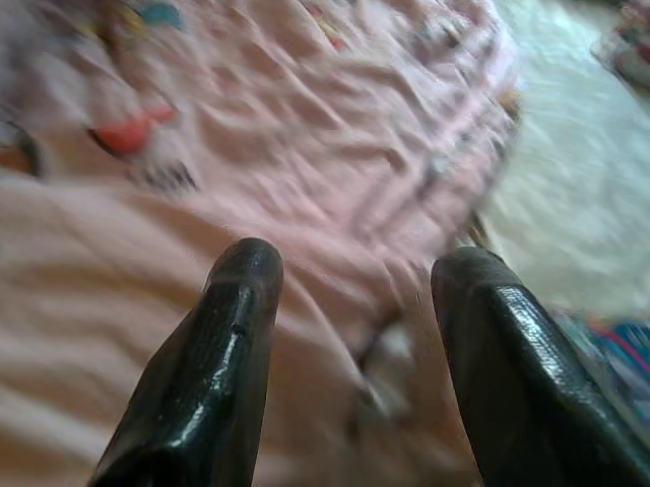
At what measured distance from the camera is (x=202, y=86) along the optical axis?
407 mm

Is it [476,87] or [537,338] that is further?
[476,87]

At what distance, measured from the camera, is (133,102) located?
1.183ft

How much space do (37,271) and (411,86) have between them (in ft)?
1.31

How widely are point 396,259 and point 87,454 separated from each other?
16.7 centimetres

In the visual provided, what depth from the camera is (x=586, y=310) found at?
0.38 metres

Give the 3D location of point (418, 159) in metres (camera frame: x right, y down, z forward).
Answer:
(0.092, -0.088, 0.397)

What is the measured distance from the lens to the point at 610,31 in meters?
0.83

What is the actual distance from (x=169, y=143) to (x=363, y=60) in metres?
0.23

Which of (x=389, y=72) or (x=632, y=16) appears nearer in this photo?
(x=389, y=72)

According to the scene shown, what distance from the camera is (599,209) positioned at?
1.640ft

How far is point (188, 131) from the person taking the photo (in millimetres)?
298

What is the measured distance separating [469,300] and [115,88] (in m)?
0.39

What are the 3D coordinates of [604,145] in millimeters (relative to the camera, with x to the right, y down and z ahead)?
(432, -163, 618)

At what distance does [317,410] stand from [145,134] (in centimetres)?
20.6

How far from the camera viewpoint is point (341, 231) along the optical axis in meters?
0.30

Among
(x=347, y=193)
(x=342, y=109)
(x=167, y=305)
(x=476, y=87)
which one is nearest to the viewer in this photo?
(x=167, y=305)

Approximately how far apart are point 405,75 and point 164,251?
1.187 feet

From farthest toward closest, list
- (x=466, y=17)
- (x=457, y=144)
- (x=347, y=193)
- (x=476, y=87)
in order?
(x=466, y=17)
(x=476, y=87)
(x=457, y=144)
(x=347, y=193)

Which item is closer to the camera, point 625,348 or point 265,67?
point 625,348

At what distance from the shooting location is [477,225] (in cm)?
41.2

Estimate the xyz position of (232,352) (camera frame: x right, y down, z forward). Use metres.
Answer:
(-0.014, 0.015, 0.062)

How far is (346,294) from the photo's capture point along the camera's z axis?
20.8 centimetres
